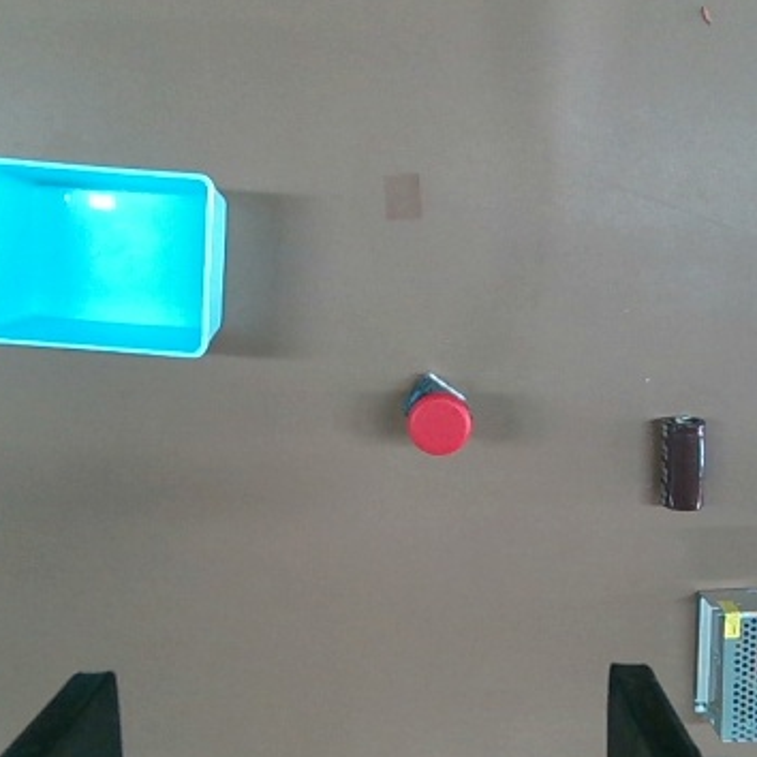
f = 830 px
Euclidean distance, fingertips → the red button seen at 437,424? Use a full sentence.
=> The gap from the gripper tips to the red button seen at 437,424 is around 13.4 inches.
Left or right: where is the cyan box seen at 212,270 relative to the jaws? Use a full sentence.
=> Horizontally, the cyan box seen at 212,270 is offset from the gripper to the left.
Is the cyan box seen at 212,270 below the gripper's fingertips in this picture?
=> No.
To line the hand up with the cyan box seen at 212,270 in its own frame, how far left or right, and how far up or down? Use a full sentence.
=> To center the cyan box seen at 212,270 on the tool axis, the gripper moves 4.7 inches left and 3.8 inches up.
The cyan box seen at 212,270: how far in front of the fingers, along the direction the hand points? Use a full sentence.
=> The axial distance from the jaws to the cyan box seen at 212,270 is 14.1 inches.
